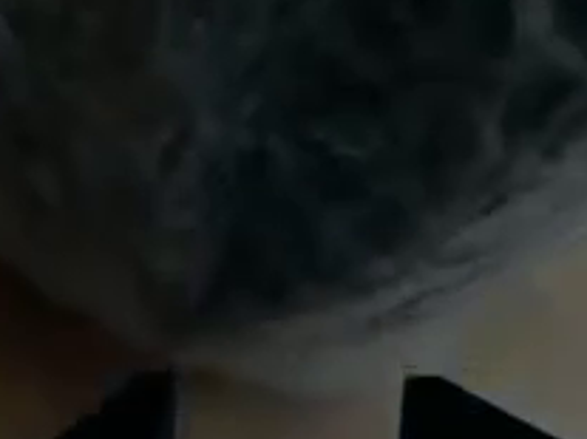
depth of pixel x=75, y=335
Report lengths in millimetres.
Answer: Its depth is about 121 mm.
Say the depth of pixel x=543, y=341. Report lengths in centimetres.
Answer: 17.9 cm, roughly.
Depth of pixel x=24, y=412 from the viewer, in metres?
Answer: It's 0.111 m away.
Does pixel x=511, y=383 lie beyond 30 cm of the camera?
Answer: no
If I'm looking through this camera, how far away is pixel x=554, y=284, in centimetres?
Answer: Close to 19.2 cm.
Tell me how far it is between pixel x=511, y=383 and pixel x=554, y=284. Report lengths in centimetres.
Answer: Estimated: 3.3 cm.
